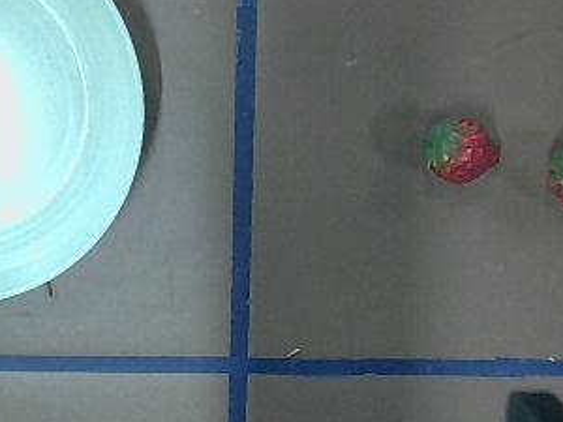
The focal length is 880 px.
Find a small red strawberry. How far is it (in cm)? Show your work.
Pixel: (458, 147)
Endpoints: (439, 122), (476, 177)
Apparent span = √((476 - 439)² + (177 - 122)²) = 66 px
Actual span ≈ 3.1 cm
Distance from the camera = focal length × actual span / apparent span = 880 × 3.1 / 66 = 41.3 cm
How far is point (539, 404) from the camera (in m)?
0.136
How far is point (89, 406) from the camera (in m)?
0.485
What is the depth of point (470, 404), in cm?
47.6
